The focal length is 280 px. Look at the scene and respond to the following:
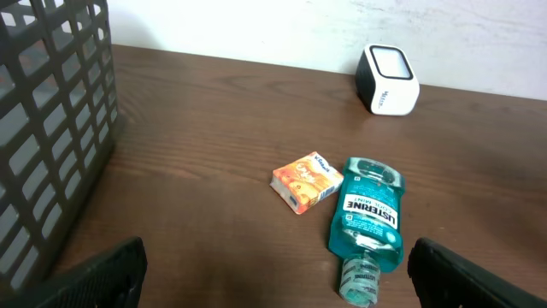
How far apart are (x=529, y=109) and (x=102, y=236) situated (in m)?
0.858

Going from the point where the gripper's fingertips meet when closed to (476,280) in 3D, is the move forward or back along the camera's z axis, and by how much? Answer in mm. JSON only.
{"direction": "back", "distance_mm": 28}

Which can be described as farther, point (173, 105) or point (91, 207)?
point (173, 105)

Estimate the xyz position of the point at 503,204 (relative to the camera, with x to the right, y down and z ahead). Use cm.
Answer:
(31.4, 6.8, 37.8)

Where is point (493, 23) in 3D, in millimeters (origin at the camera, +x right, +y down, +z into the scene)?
(452, -273, 571)

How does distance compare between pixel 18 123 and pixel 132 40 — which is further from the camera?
pixel 132 40

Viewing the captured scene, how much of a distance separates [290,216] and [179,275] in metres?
0.125

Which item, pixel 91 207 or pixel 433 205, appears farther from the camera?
pixel 433 205

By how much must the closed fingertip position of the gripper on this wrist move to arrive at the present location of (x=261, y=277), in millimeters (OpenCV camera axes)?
(-12, 78, 157)

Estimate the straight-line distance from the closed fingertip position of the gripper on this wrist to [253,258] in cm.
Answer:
18.3

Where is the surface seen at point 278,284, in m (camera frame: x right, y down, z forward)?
(0.002, 0.117, 0.250)

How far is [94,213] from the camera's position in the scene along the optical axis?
0.895 feet

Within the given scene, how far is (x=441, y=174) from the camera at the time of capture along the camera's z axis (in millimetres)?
407

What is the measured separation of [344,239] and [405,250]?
8.7cm

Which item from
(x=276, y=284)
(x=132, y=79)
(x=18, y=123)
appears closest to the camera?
(x=18, y=123)

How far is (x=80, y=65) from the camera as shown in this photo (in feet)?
0.750

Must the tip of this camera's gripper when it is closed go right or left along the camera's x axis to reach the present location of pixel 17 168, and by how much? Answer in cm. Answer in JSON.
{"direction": "left", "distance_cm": 16.0}

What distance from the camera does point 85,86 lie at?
9.52 inches

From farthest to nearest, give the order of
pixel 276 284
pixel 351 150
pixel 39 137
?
pixel 351 150
pixel 276 284
pixel 39 137

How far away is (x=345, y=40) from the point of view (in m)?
0.579

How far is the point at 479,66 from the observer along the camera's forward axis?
63.2cm

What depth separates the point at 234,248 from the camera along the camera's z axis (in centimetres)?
26.9

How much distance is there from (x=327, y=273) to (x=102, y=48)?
0.307 meters

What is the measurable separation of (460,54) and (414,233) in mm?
498

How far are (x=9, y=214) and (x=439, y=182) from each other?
1.489 feet

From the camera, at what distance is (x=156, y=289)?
0.231 m

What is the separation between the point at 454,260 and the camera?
7.6 centimetres
